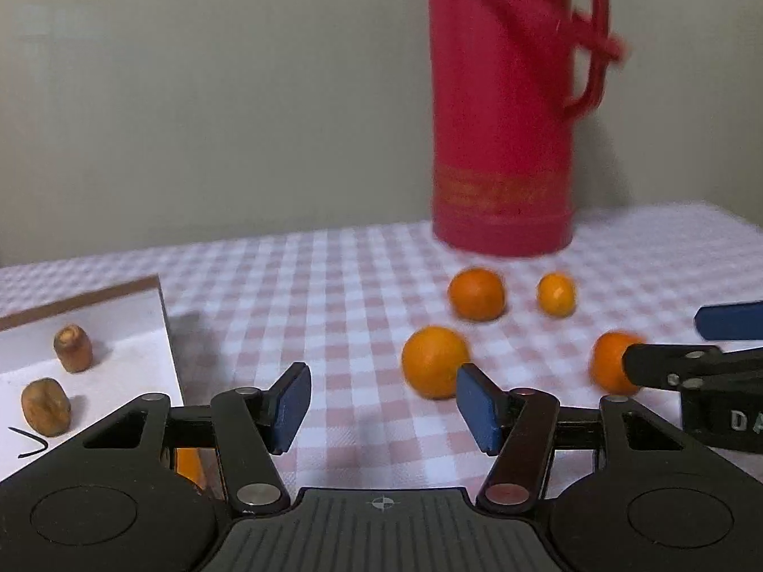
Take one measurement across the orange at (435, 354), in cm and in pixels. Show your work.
True span ≈ 3.9 cm
Edge pixels: (418, 395), (448, 328)
Apparent span = √((448 − 418)² + (395 − 328)²) = 73 px
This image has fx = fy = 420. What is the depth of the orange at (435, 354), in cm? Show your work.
Depth = focal length × true span / apparent span = 420 × 3.9 / 73 = 22.4 cm
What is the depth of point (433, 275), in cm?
36.9
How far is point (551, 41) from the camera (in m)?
0.305
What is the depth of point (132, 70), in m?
0.413
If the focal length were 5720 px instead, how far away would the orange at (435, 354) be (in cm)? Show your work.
Depth = focal length × true span / apparent span = 5720 × 3.9 / 73 = 305.6 cm
